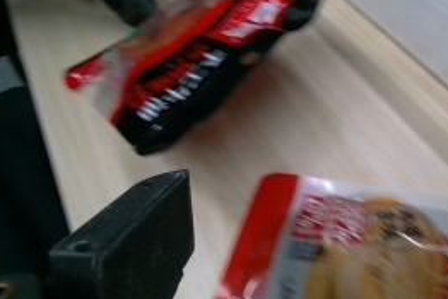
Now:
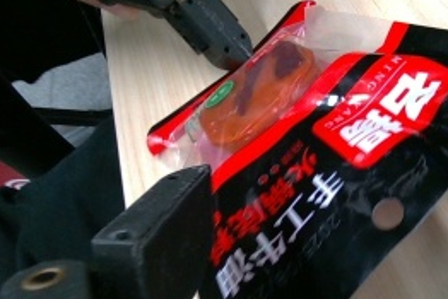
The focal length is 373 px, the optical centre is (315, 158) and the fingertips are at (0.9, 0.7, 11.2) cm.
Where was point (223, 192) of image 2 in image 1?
[141, 76]
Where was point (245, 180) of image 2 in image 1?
[156, 68]
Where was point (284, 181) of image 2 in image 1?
[184, 62]
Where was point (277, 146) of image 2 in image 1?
[180, 47]
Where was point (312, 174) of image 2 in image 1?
[206, 54]
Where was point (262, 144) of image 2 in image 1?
[169, 49]
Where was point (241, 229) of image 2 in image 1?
[154, 88]
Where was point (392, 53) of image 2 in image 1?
out of view
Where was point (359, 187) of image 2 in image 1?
[237, 53]
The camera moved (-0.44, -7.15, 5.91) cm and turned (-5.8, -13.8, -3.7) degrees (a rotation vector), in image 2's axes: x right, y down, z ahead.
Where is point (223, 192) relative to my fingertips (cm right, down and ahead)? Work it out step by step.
In image 1: (141, 76)
Lens distortion: small
Corrected for the turn = (141, 76) rotated by (5.8, 13.8, 3.7) degrees = (244, 35)
Disparity in y = 35 − 192 = -157 px
Pixels from centre = 35 − 158 = -123 px
Depth = (focal length × move down − pixels from centre × move ahead) / disparity = (373 × (-7.15) − (-123) × 5.91) / (-157) = (-2666.95 − (-726.93)) / (-157) = -1940.02 / (-157) = 12.4 cm
Right of the camera = (x − centre x) × depth / focal length = (223 − 315) × 12.4 / 373 = -3.1 cm
Down from the camera = (y − centre y) × depth / focal length = (192 − 158) × 12.4 / 373 = 1.1 cm
From the fingertips = (right, down, depth) − fingertips = (-3.1, 1.1, 12.4) − (0.9, 0.7, 11.2) = (-4.0, 0.4, 1.2) cm
Between the fingers? maybe
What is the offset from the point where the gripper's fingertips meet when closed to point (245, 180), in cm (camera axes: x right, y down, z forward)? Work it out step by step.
In image 1: (156, 68)
Lens distortion: small
Corrected for the turn = (156, 68) rotated by (5.8, 13.8, 3.7) degrees = (258, 27)
Disparity in y = 27 − 180 = -153 px
Pixels from centre = 27 − 158 = -131 px
Depth = (focal length × move down − pixels from centre × move ahead) / disparity = (373 × (-7.15) − (-131) × 5.91) / (-153) = (-2666.95 − (-774.21)) / (-153) = -1892.74 / (-153) = 12.4 cm
Right of the camera = (x − centre x) × depth / focal length = (245 − 315) × 12.4 / 373 = -2.3 cm
Down from the camera = (y − centre y) × depth / focal length = (180 − 158) × 12.4 / 373 = 0.7 cm
From the fingertips = (right, down, depth) − fingertips = (-2.3, 0.7, 12.4) − (0.9, 0.7, 11.2) = (-3.2, 0.0, 1.2) cm
Between the fingers? maybe
